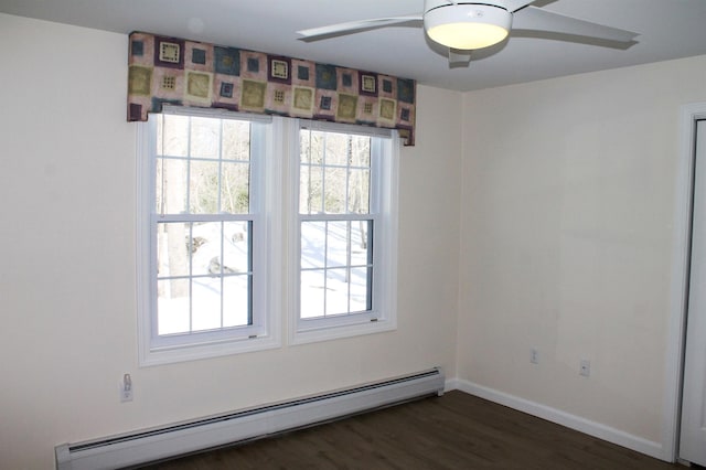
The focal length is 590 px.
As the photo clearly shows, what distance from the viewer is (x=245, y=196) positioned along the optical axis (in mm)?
3922

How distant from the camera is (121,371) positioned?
11.2 feet

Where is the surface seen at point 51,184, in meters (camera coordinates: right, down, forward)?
(-1.60, -0.27, 3.15)

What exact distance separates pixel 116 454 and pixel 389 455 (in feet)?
5.26

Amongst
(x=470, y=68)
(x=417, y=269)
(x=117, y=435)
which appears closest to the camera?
(x=117, y=435)

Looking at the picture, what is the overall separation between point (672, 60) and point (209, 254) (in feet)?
10.2

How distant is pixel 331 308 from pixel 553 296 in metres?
1.61

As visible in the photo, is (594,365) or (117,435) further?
(594,365)

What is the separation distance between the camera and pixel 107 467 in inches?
128

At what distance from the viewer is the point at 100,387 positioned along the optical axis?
11.0ft

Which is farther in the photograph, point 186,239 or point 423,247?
point 423,247

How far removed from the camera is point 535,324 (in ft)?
14.5

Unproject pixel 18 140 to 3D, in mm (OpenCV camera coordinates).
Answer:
(-1719, -484, 3049)

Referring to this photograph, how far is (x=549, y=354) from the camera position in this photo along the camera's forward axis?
4320 mm

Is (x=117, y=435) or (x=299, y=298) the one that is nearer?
(x=117, y=435)

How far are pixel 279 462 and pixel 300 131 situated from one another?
2.13 metres

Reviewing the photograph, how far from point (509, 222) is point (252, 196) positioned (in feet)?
6.54

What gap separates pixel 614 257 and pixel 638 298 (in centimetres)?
30

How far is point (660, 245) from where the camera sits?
3.72 meters

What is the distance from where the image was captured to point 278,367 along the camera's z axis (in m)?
4.01

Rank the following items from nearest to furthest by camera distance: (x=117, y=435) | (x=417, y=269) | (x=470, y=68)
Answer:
(x=117, y=435), (x=470, y=68), (x=417, y=269)

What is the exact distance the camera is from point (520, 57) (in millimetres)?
3656

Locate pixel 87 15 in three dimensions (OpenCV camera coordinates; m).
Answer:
(-1.32, -1.09, 2.96)
